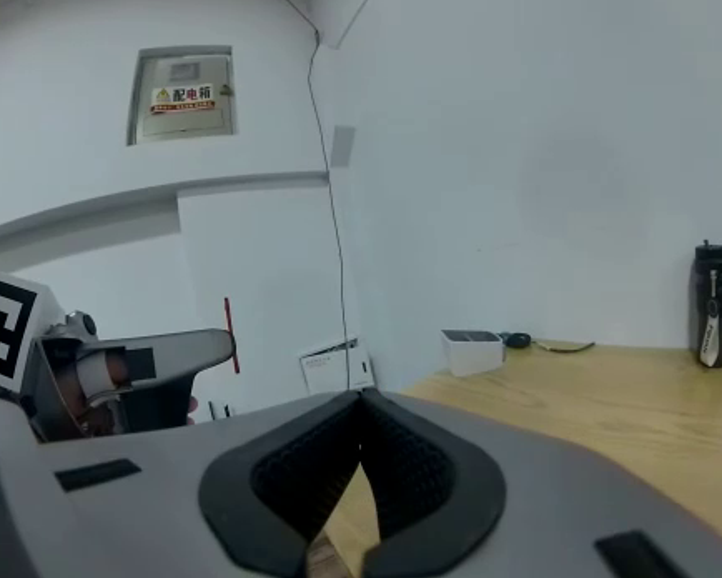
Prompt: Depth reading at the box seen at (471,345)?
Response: roughly 48.9 cm

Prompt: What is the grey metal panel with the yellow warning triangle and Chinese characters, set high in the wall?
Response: An electrical distribution box

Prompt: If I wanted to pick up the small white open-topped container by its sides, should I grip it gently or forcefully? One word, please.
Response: Gently

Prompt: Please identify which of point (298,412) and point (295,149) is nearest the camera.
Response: point (298,412)

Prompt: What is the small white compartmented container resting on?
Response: A wooden tabletop

